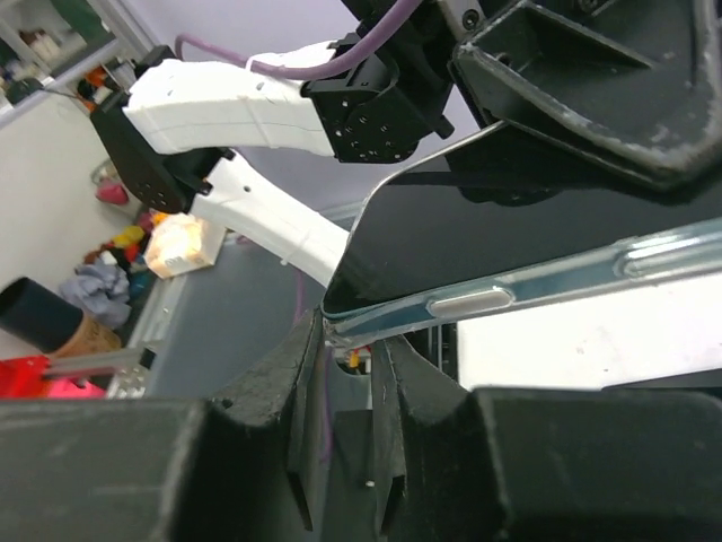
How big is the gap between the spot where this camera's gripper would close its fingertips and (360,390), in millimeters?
456

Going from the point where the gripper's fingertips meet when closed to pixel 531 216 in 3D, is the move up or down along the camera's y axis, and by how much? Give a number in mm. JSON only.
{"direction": "up", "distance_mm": 31}

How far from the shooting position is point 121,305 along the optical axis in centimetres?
214.1

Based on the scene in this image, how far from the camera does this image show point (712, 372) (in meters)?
0.427

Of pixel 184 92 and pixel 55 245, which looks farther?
pixel 55 245

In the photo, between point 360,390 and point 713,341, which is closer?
point 713,341

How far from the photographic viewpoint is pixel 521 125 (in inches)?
4.92

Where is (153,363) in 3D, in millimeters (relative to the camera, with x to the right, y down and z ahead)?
(-356, 163, 768)

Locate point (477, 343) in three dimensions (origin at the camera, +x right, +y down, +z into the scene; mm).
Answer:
(148, 92, 552)

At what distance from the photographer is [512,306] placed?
101 mm

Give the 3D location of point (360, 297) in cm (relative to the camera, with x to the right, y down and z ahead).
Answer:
(0.0, 0.8, 12.6)

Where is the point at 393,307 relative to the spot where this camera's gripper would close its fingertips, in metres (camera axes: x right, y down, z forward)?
(0.012, -0.009, -0.033)

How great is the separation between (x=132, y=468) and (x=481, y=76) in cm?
12.9

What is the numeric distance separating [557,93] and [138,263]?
8.246ft

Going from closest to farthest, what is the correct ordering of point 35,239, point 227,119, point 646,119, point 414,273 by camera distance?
point 646,119 → point 414,273 → point 227,119 → point 35,239

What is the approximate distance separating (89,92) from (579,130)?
2910 millimetres

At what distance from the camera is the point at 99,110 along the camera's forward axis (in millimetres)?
349

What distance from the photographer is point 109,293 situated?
2.151m

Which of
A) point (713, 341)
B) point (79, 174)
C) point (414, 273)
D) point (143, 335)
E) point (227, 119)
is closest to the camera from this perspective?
point (414, 273)

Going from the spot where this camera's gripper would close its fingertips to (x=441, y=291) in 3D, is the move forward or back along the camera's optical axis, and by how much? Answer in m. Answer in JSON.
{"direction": "back", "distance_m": 0.043}

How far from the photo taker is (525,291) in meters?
0.097

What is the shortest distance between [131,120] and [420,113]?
24.5 centimetres

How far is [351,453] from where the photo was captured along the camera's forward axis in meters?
0.528

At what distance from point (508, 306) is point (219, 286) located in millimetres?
778

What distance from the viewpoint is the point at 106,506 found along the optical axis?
2.9cm

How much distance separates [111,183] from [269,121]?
2.507 m

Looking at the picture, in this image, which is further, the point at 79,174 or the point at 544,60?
the point at 79,174
